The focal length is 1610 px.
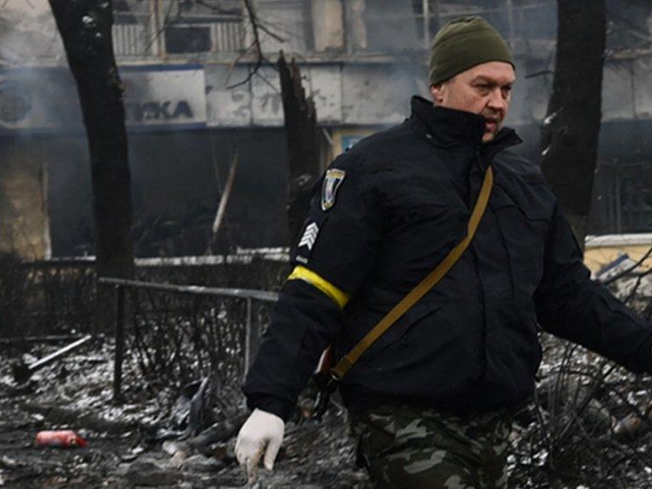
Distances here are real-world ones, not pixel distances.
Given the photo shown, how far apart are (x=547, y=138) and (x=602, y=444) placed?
195 inches

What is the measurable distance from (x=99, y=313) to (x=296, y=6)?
1290 centimetres

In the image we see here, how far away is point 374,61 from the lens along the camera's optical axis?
27.6 m

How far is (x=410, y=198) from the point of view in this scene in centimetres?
370

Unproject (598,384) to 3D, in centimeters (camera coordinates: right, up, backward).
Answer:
(110, -57, -650)

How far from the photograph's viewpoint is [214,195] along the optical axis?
27.7 metres

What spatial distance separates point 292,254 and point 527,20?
80.6 feet

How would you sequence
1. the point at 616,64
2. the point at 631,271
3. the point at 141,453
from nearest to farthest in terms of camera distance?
the point at 631,271
the point at 141,453
the point at 616,64

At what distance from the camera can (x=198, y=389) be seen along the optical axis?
34.8 ft

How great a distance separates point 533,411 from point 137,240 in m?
20.6

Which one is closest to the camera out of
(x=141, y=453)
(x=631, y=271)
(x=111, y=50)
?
(x=631, y=271)

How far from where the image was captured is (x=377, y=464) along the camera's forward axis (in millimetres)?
3735

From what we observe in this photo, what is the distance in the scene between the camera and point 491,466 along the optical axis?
3.81 metres

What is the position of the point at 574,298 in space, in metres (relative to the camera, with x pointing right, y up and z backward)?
(0.62, -0.14, -4.01)

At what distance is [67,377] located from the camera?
14.7 meters

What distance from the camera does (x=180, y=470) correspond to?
8.70 metres

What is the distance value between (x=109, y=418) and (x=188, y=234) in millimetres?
12102

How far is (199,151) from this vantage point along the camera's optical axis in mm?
27924

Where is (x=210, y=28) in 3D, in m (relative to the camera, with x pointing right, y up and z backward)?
(-2.03, 3.80, -28.48)

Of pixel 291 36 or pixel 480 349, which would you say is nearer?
pixel 480 349

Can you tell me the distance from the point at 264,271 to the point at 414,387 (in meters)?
12.0

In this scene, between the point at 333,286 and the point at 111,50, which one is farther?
the point at 111,50

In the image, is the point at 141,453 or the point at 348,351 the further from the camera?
the point at 141,453
